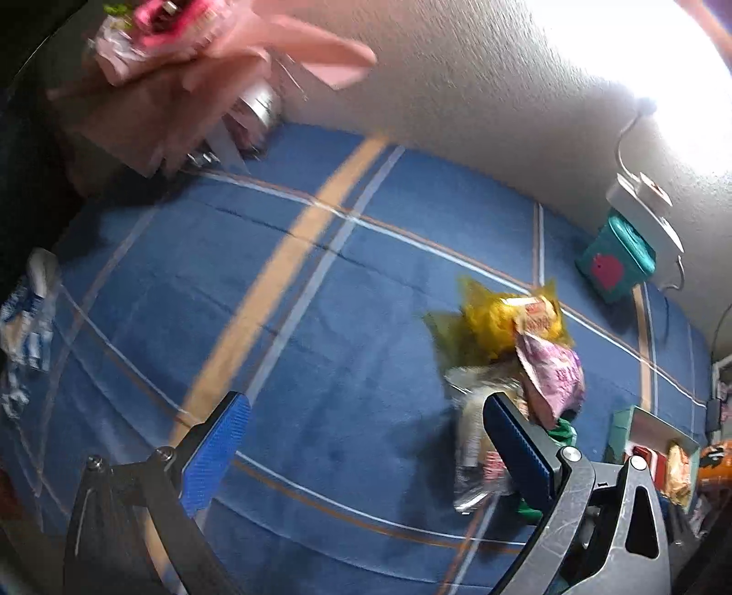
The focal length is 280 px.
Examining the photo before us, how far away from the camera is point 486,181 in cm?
30.2

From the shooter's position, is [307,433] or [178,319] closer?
[307,433]

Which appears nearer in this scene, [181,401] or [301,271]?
[181,401]

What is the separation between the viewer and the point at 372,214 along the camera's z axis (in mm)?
259

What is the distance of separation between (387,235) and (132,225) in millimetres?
300

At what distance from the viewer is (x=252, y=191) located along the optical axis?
26.4 cm

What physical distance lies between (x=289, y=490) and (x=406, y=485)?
0.08 m

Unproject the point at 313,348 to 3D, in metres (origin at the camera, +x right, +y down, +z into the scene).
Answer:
(-0.037, 0.025, 0.201)

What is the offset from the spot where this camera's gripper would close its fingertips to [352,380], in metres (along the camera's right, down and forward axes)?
(-0.008, 0.012, 0.064)

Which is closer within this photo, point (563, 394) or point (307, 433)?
point (563, 394)

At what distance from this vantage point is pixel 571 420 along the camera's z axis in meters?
0.19

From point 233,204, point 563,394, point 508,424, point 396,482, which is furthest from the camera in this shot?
point 233,204

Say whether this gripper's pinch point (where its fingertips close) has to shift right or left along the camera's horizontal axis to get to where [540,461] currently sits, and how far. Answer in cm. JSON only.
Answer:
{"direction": "right", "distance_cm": 5.3}

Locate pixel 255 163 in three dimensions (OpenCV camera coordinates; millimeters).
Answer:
(-131, -181, 285)

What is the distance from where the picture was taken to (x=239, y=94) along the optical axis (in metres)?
0.14

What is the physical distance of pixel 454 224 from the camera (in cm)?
26.4

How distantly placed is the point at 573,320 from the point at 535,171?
0.19 metres

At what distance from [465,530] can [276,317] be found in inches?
8.57

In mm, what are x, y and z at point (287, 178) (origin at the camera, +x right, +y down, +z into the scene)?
(-85, -148, 275)

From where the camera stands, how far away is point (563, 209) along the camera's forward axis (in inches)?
11.41

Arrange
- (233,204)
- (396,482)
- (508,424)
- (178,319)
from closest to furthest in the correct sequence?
(508,424), (396,482), (178,319), (233,204)

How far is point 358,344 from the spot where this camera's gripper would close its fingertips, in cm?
7.6

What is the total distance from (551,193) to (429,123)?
0.592ft

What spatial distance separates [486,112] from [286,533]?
0.43 meters

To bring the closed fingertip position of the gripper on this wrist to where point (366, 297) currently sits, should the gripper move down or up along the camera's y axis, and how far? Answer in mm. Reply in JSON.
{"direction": "up", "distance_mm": 47}

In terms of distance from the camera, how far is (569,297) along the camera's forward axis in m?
0.24

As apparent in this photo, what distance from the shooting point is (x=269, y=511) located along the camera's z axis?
0.15m
